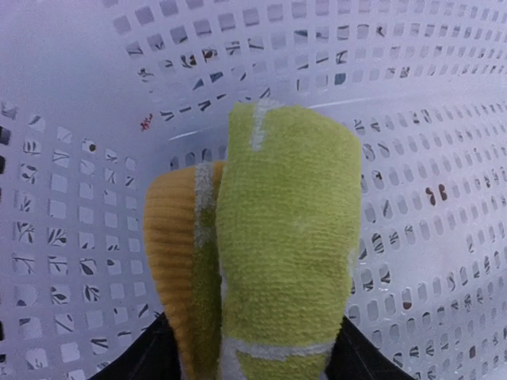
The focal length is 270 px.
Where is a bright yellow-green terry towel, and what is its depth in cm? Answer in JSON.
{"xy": [287, 203], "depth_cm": 7.3}
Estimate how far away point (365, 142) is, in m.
0.139
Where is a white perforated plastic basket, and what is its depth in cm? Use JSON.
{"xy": [407, 71], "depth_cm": 13.6}
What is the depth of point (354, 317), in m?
0.114
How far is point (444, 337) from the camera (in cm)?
10.4
